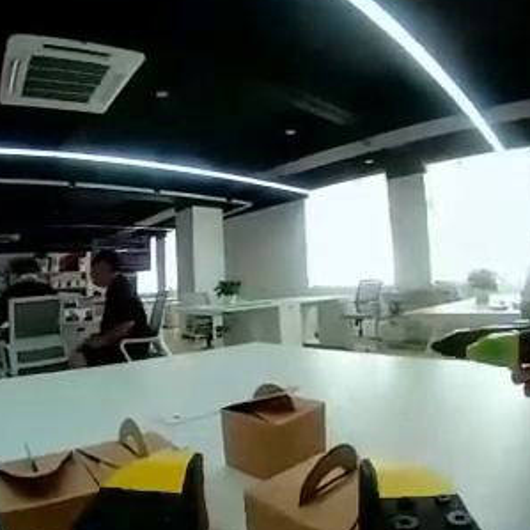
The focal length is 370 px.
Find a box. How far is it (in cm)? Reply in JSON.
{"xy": [272, 429], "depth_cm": 40.1}
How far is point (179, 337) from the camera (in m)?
4.700
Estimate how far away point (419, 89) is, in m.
3.035
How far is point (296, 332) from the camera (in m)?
4.526
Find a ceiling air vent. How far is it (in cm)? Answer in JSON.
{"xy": [48, 71], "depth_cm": 179.6}
